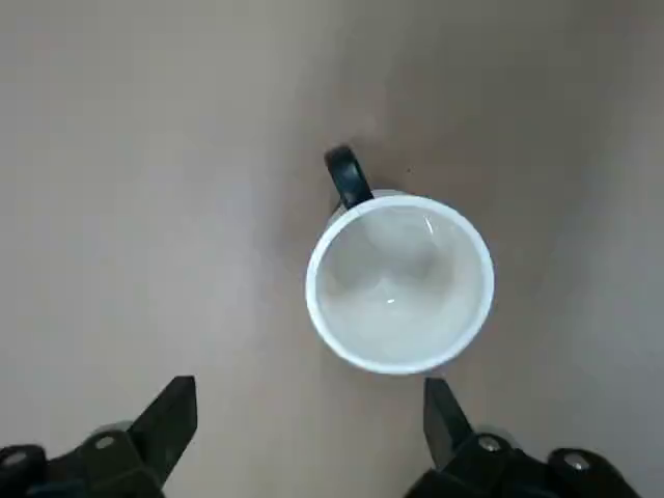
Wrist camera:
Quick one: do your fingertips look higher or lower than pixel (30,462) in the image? higher
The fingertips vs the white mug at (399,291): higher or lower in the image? lower
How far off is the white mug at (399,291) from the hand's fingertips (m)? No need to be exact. 0.15 meters
